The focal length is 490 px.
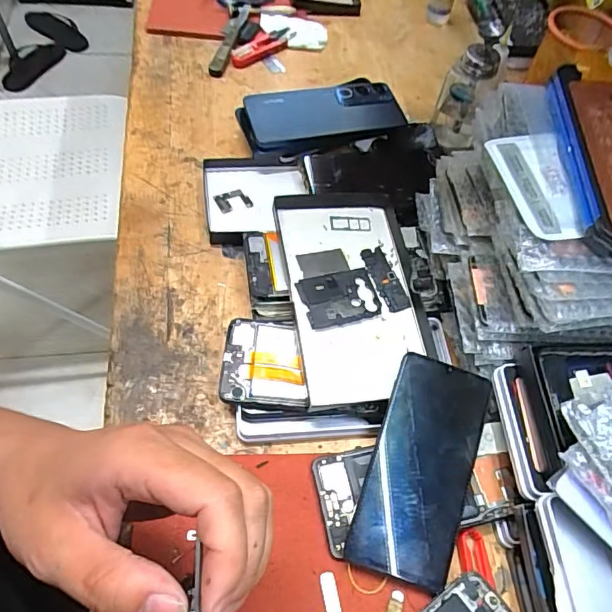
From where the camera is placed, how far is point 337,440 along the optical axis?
37.8 centimetres

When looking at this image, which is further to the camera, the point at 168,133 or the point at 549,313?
the point at 168,133

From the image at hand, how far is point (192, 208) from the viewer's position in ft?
1.633

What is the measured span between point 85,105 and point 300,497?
0.887 meters

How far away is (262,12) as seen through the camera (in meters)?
0.663

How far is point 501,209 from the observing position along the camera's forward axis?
34.9 centimetres

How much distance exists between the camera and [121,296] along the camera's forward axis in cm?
43.3

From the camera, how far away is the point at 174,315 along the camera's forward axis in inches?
16.83

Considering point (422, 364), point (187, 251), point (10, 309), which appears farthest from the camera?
point (10, 309)

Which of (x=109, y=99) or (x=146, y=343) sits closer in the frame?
(x=146, y=343)

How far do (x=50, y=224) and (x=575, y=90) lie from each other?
0.765m

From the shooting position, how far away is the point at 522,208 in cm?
32.7

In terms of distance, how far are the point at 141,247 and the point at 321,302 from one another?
17.8 cm

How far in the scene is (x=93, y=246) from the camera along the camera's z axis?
1255 millimetres

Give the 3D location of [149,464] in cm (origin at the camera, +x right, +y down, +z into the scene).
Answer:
(-6.1, 6.4, 19.1)

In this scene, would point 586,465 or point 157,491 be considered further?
point 586,465

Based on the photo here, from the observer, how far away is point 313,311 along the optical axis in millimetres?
407

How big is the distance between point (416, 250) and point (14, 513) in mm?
366

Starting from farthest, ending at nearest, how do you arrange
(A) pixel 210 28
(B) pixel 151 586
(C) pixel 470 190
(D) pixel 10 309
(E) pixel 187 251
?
1. (D) pixel 10 309
2. (A) pixel 210 28
3. (E) pixel 187 251
4. (C) pixel 470 190
5. (B) pixel 151 586

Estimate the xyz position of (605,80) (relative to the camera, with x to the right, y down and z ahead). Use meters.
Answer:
(0.221, -0.164, 0.370)

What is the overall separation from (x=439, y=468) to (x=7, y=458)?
0.261 meters

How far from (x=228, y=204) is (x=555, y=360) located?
330 mm

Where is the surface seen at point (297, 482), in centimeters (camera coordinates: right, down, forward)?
(-0.6, 13.1, 34.9)
